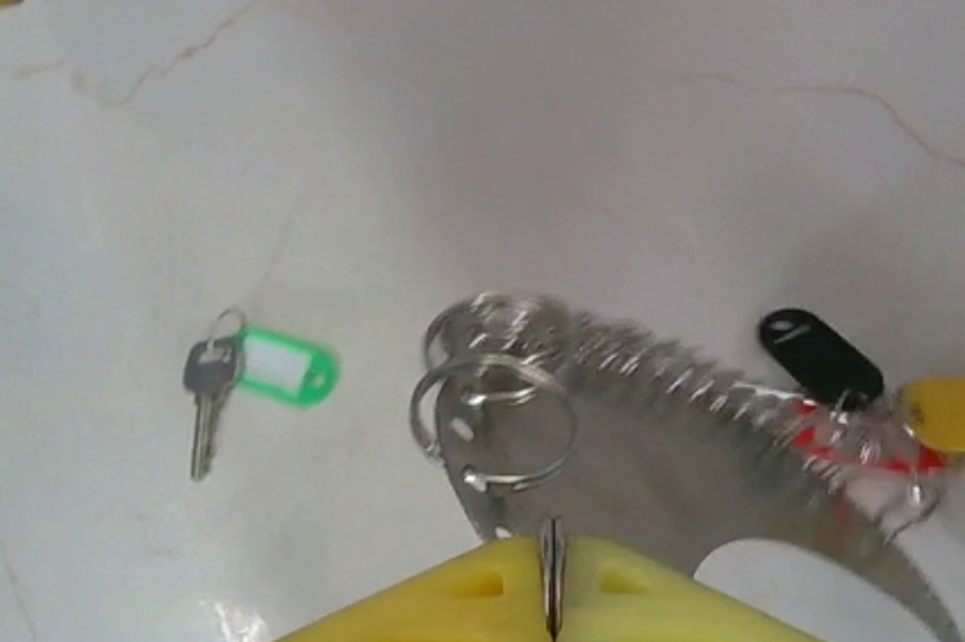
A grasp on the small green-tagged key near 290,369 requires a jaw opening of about 0.9 in.
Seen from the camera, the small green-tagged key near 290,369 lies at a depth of 12.9 in.
